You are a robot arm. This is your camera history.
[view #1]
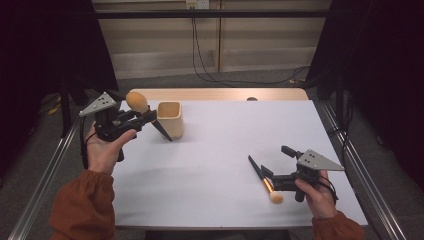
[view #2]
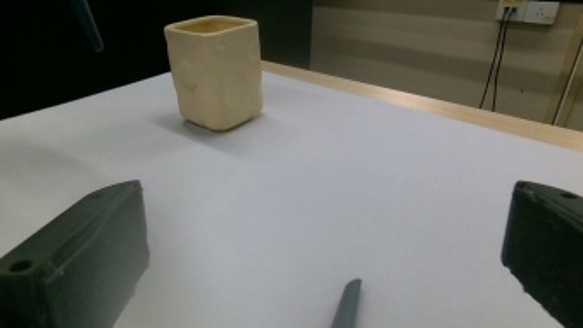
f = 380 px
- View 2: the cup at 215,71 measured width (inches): 3.8
